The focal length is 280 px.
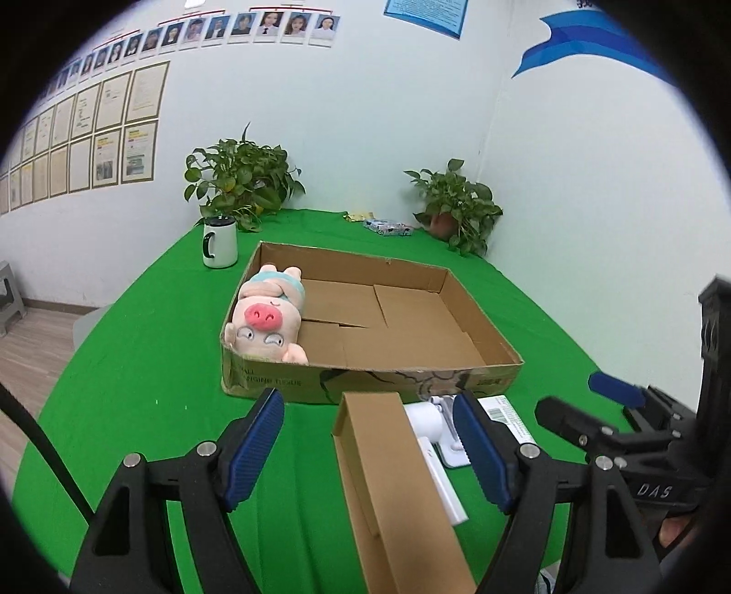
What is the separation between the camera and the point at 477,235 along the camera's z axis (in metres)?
1.13

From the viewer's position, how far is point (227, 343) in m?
0.30

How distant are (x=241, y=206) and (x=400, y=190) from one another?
744 mm

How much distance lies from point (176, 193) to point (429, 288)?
1.24 m

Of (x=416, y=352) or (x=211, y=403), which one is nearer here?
(x=211, y=403)

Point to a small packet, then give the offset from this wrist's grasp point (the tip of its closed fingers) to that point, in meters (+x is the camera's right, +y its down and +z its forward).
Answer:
(389,227), offset (0.081, -0.388, 0.949)

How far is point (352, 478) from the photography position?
0.27 m

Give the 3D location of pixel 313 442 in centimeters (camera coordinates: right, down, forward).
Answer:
(-6.2, 14.3, 29.4)

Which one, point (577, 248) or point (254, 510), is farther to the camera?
point (577, 248)

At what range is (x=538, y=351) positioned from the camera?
1.928 feet

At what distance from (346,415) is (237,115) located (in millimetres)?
1294

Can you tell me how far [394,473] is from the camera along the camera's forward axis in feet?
0.71

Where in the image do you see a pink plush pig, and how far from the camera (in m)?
[267, 315], 0.303 m

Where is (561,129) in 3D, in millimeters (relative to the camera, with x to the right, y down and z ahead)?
(688, -669, 655)

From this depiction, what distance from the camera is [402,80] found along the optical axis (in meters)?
0.93

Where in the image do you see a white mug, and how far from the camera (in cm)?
[220, 242], 54.9 cm

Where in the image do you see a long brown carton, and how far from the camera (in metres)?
[393,485], 0.208 metres

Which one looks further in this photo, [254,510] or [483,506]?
[483,506]

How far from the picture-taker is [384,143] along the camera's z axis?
1106mm

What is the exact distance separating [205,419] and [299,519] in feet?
0.53

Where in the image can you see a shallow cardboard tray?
(366, 386)

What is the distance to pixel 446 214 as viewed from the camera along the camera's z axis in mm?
1155
